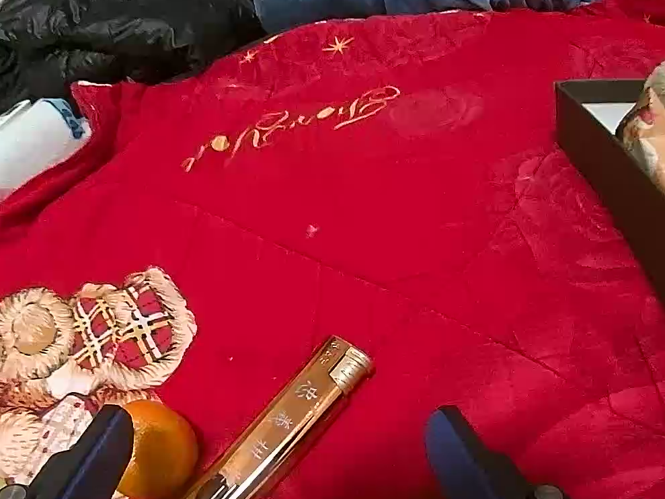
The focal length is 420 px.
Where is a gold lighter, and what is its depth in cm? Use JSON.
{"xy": [280, 439], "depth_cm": 12.8}
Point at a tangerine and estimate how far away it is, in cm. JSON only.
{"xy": [159, 449], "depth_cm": 12.8}
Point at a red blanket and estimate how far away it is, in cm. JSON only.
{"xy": [414, 217], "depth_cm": 19.2}
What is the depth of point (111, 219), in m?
0.294
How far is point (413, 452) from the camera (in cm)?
12.0
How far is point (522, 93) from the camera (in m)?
0.242
